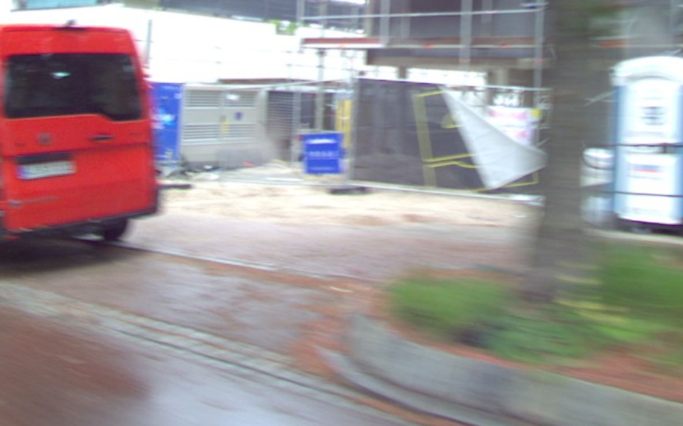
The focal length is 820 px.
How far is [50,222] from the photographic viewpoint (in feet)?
26.8

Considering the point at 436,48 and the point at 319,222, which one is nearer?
the point at 319,222

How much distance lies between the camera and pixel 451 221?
37.8 ft

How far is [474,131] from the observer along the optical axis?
534 inches

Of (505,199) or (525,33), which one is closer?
(505,199)

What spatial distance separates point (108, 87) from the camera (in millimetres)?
8848

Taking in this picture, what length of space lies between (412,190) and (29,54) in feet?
24.8

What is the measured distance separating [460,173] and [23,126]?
770cm

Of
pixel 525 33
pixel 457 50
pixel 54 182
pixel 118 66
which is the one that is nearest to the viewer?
pixel 54 182

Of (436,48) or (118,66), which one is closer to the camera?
(118,66)

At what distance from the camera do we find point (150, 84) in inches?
351

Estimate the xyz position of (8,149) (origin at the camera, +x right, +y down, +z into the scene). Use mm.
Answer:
(-3188, -589, 7868)

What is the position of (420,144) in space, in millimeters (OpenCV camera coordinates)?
(1325, -1134, 13727)

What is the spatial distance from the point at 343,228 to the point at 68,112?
3610 mm

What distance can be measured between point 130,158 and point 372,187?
19.6ft

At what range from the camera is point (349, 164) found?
15018 mm

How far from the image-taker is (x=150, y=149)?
899 centimetres

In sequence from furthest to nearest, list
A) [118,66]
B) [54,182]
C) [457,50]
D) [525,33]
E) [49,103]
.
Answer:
1. [457,50]
2. [525,33]
3. [49,103]
4. [118,66]
5. [54,182]

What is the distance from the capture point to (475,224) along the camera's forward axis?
37.1 ft

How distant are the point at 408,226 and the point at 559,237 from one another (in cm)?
192

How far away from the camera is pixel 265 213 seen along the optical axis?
1217 centimetres

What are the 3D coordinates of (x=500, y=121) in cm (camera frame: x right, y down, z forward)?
(263, -147, 1351)

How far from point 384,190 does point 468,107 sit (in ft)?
6.75
